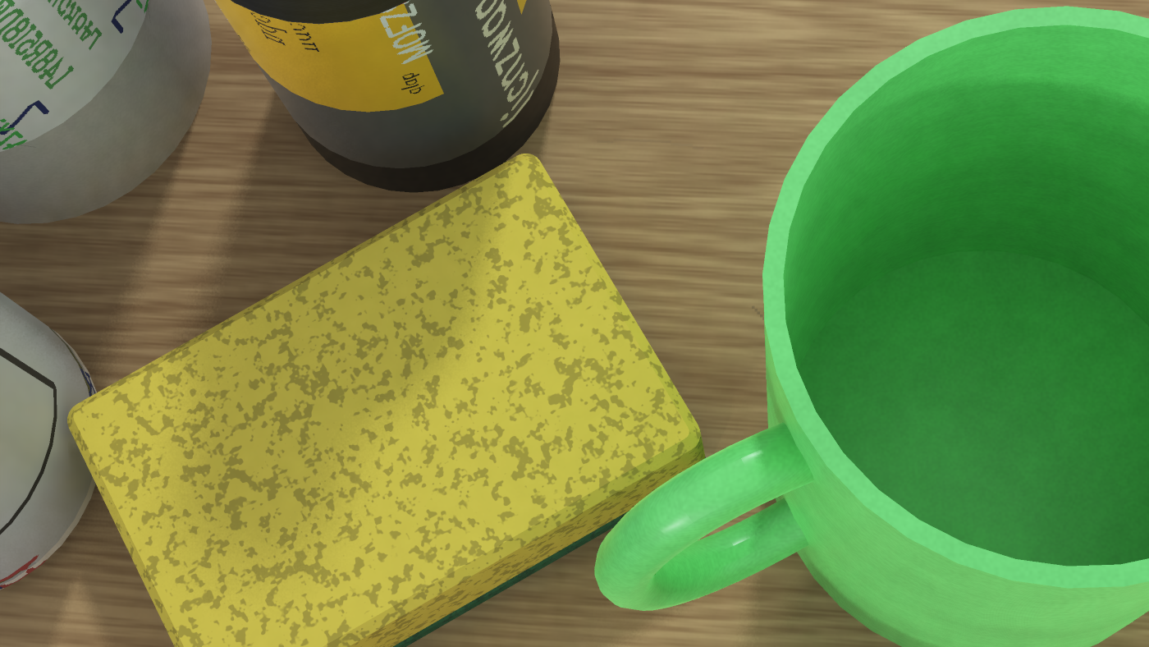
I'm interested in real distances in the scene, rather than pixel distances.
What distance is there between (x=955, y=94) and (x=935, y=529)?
76 mm

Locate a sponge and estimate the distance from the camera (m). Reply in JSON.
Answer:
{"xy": [390, 431], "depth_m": 0.354}

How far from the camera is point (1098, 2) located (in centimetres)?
39.5

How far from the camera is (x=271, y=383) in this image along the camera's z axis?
359 millimetres

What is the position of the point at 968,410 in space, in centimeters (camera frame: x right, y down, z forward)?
(7.8, 1.7, 37.0)

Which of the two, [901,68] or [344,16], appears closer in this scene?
[901,68]

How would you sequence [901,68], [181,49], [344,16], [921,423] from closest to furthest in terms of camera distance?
[901,68] → [344,16] → [921,423] → [181,49]

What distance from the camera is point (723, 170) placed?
1.292 feet

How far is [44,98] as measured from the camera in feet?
1.18

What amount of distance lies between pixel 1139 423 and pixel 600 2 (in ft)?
0.47

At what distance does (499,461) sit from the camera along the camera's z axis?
13.77 inches

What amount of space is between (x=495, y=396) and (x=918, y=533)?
115mm

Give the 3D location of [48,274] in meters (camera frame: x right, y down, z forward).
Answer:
(-0.114, -0.011, 0.404)

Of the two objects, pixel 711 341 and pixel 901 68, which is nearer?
pixel 901 68

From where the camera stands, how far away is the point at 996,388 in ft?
1.22

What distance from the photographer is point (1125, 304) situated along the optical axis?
1.223ft

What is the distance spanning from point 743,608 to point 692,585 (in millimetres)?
39

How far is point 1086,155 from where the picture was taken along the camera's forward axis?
321 millimetres
